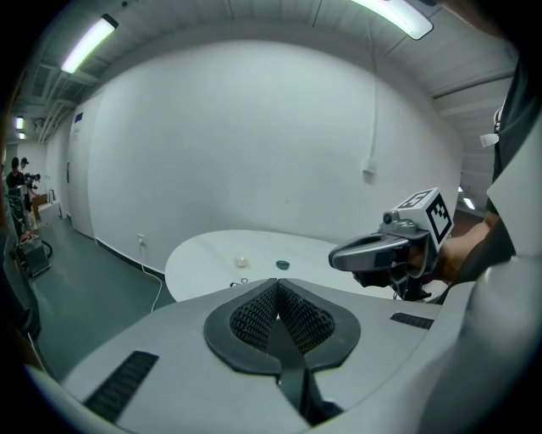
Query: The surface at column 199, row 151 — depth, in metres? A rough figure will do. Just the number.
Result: 0.71
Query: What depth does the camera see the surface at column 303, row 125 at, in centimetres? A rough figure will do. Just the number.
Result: 69
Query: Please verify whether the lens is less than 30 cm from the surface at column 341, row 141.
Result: no
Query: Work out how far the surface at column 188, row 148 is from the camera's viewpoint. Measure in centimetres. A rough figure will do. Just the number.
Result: 70
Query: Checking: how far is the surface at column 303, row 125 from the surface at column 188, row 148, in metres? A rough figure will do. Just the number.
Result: 0.77
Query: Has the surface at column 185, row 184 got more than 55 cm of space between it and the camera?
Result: yes
